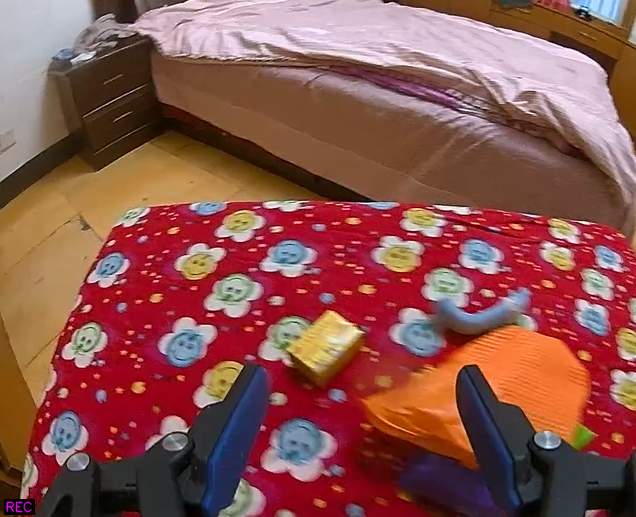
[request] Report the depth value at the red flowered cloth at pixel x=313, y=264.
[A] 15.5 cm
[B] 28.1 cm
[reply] [B]
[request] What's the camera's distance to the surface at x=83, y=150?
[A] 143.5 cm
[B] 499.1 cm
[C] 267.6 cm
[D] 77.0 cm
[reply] [A]
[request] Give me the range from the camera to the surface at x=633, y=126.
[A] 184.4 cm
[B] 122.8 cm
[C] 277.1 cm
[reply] [A]
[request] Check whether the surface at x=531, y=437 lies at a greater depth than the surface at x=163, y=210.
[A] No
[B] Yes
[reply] [A]
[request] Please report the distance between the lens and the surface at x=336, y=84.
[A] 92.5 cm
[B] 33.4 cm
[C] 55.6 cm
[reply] [A]
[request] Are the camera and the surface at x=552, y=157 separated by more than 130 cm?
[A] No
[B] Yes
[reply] [A]
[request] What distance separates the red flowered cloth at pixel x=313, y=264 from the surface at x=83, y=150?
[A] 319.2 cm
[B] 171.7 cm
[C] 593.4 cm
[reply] [B]
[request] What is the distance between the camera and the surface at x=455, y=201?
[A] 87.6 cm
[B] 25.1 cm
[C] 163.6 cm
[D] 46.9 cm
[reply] [A]
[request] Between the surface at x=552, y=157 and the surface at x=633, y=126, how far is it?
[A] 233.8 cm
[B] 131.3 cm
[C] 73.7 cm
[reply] [A]
